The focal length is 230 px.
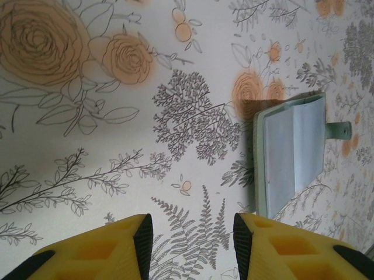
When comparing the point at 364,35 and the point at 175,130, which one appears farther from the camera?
the point at 364,35

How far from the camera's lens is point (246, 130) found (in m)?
0.195

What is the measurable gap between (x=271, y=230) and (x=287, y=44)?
0.203m

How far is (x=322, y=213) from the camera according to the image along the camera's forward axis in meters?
0.325

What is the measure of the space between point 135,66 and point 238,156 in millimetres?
112

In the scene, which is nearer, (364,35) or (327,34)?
(327,34)

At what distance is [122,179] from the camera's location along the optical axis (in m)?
0.131

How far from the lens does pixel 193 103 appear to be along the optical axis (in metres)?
0.156

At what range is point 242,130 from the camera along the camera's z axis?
19.2cm

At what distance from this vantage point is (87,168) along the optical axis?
0.118m

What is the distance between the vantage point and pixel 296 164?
23.5 centimetres

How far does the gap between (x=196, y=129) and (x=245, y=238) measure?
95 mm

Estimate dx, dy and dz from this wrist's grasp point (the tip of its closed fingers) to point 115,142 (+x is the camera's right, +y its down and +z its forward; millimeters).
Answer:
(-42, -33, 32)

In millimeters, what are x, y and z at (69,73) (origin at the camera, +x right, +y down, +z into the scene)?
(-57, -32, 108)

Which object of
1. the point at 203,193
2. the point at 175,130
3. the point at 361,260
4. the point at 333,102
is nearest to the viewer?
the point at 361,260

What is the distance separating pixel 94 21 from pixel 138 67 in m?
0.030

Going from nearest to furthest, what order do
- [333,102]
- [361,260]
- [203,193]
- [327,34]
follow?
1. [361,260]
2. [203,193]
3. [327,34]
4. [333,102]

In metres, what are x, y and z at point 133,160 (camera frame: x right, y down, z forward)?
(-0.033, 0.012, 0.134)

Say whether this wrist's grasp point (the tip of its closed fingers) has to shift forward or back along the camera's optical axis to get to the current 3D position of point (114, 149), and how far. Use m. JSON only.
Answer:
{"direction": "forward", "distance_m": 0.032}

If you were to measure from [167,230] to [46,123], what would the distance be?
0.329 feet

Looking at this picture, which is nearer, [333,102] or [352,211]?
[333,102]

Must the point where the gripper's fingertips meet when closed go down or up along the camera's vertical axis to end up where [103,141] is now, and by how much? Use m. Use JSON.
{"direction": "up", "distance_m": 0.034}

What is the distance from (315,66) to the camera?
0.259 metres

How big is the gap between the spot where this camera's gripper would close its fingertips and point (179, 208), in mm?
68

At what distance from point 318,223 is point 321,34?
0.252 m

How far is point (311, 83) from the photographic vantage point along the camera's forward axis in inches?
10.16

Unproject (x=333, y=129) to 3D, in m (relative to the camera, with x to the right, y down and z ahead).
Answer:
(0.177, -0.014, 0.277)
